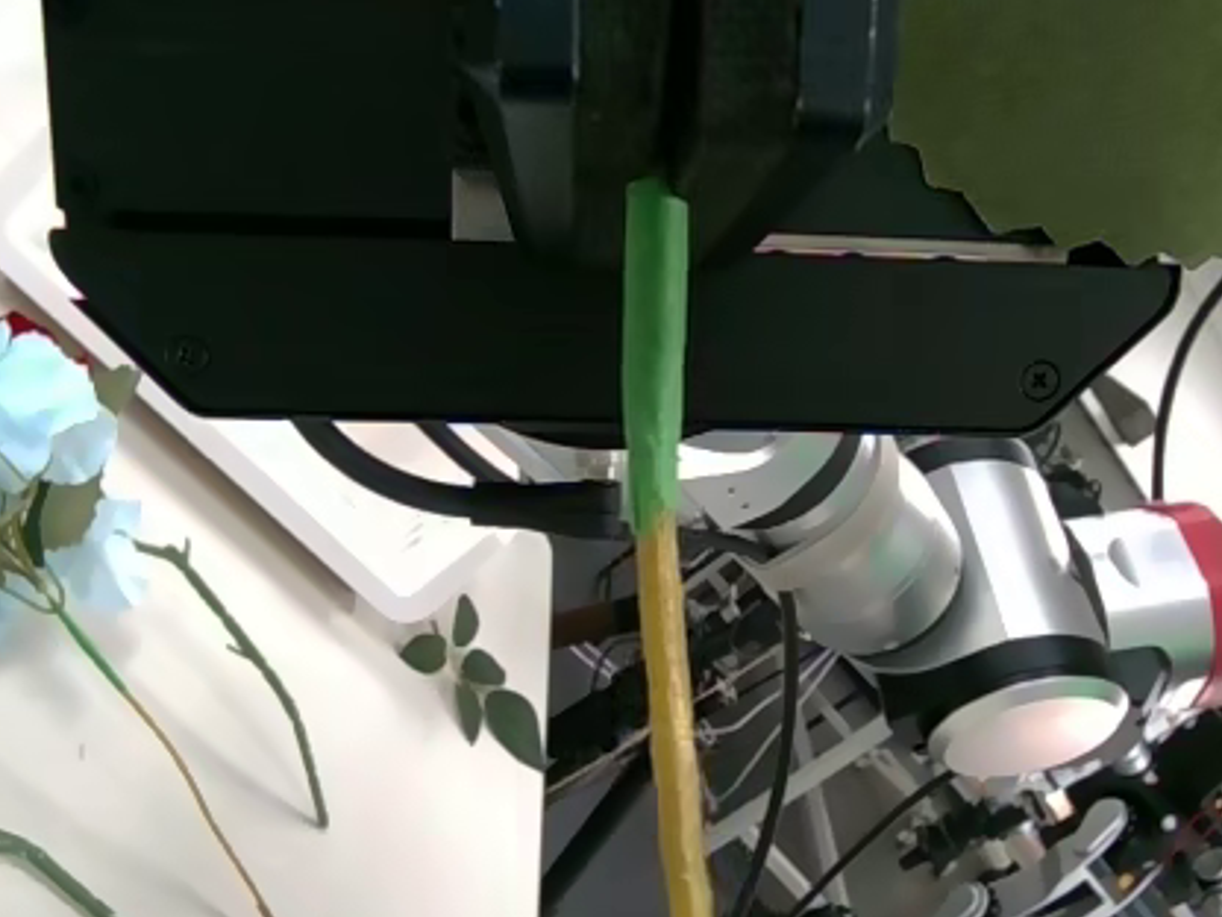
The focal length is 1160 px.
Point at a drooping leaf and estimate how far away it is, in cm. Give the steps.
Location: (509, 718)
Edges: (488, 695), (542, 749)
Size in pixels = sqrt((542 - 488)**2 + (749 - 695)**2) = 76 px
Physical size ~ 6.0 cm
Depth = focal length * physical size / size in pixels = 1160 * 6.0 / 76 = 91.6 cm
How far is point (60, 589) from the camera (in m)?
0.52
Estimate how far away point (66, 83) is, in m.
0.11
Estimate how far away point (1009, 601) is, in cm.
43.6
